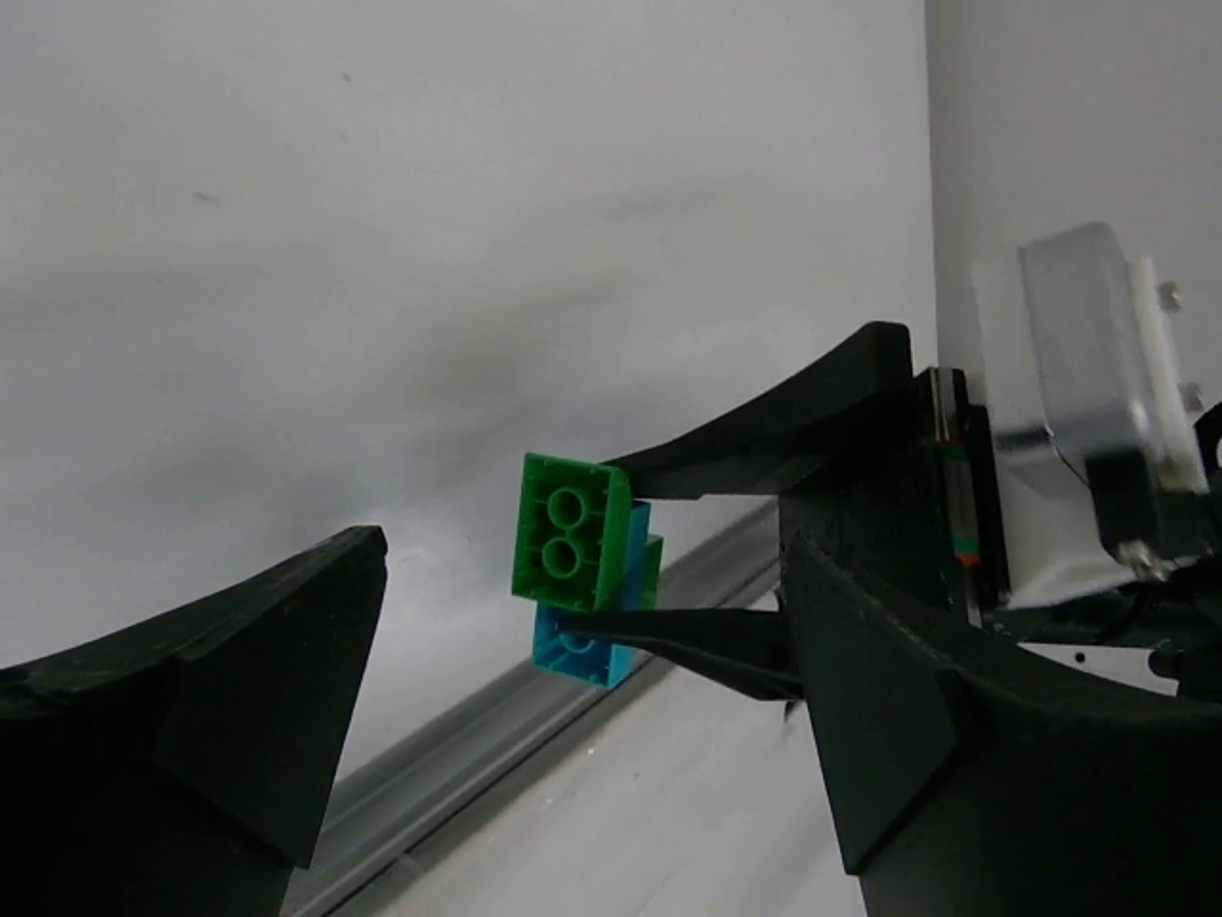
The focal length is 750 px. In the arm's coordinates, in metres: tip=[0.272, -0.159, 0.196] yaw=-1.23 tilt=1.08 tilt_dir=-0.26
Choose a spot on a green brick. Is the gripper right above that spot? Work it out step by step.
Green brick: at (575, 511)
Spot straight below the gripper: (228, 484)
Offset right in the picture ≈ 0.062 m
Offset up in the picture ≈ -0.004 m
Picture right, in the arm's axes = (cos(yaw), sin(yaw)) = (cos(-1.23), sin(-1.23)) = (0.334, -0.942)
Picture up, in the arm's axes = (-sin(yaw), cos(yaw)) = (0.942, 0.334)
Move = offset right · picture right + offset up · picture up = 0.062 · (0.334, -0.942) + (-0.004) · (0.942, 0.334) = (0.017, -0.060) m
Goal = tip + move = (0.272, -0.159) + (0.017, -0.060) = (0.289, -0.219) m
Length of the move = √(0.017² + (-0.060)²) = 0.062 m
Lined up (within 0.02 m)? 0.062 ≥ 0.02, so no
